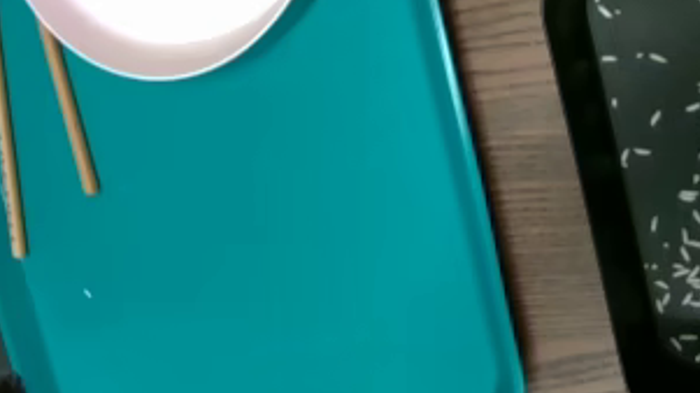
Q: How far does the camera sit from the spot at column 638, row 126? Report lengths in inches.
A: The spot at column 638, row 126 sits about 11.4 in away.
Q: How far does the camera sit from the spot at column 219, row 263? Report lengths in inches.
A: The spot at column 219, row 263 sits about 15.5 in away.
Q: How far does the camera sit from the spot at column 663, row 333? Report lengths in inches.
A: The spot at column 663, row 333 sits about 12.1 in away.
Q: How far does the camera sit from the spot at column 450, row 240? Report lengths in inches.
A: The spot at column 450, row 240 sits about 13.3 in away.
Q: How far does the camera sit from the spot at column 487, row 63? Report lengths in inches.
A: The spot at column 487, row 63 sits about 12.3 in away.
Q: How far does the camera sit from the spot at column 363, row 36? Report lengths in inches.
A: The spot at column 363, row 36 sits about 13.0 in away.
